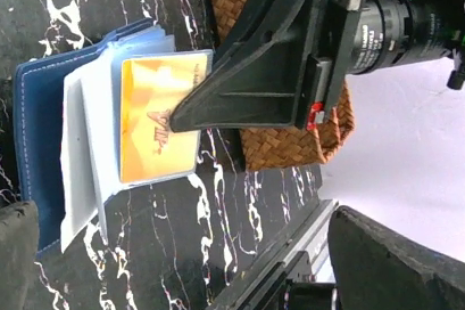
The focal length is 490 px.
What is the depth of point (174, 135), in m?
0.312
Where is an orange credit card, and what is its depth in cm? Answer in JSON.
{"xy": [159, 78], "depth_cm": 29.0}
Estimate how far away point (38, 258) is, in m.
0.265
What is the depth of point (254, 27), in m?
0.301
